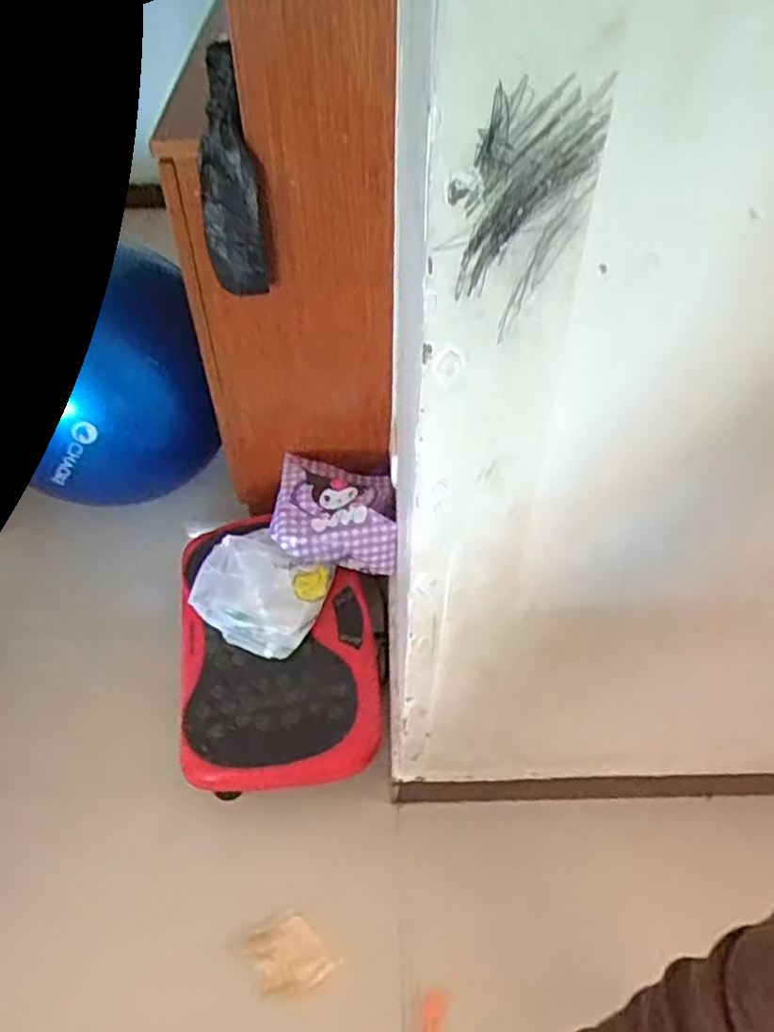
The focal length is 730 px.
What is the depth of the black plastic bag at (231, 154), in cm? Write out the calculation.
Opposite edges: (213, 41), (248, 297)
True span ≈ 36.9 cm
Span in pixels = √((248 − 213)² + (297 − 41)²) = 258 px
Depth = focal length × true span / span in pixels = 730 × 36.9 / 258 = 104.4 cm
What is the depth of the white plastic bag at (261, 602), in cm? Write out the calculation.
Opposite edges: (202, 561), (312, 627)
True span ≈ 23.2 cm
Span in pixels = √((312 − 202)² + (627 − 561)²) = 128 px
Depth = focal length × true span / span in pixels = 730 × 23.2 / 128 = 132.3 cm
